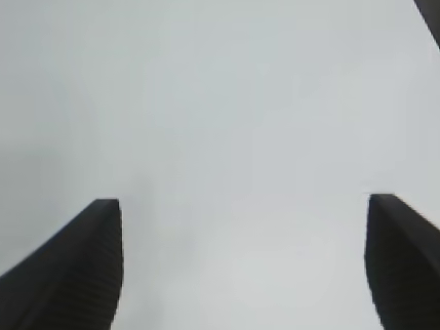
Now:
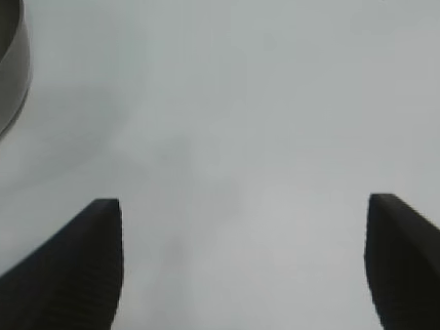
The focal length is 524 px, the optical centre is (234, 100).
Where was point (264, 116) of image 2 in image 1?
[218, 170]
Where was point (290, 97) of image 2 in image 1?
[242, 150]
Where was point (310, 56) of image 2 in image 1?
[257, 108]
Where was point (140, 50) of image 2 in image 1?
[90, 116]
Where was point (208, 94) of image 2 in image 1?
[162, 154]
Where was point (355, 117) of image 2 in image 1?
[305, 163]
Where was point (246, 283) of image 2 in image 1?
out of view
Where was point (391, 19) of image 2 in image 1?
[328, 68]
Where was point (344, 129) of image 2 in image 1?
[295, 176]
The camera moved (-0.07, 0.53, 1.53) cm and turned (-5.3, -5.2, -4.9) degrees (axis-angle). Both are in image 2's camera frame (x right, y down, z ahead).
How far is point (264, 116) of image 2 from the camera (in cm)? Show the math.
Match in image 1: (218, 170)
Lens distortion: small
Without the rotation = (218, 170) rotated by (5.3, 5.2, 4.9) degrees = (262, 122)
Parallax in y = 122 - 116 = 6 px, too small to triangulate
Estimated depth ≈ 40.0 cm
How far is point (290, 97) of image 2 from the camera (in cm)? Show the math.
Match in image 1: (242, 150)
Lens distortion: small
Without the rotation = (242, 150) rotated by (5.3, 5.2, 4.9) degrees = (287, 104)
Parallax in y = 104 - 97 = 7 px, too small to triangulate
Estimated depth ≈ 41.2 cm
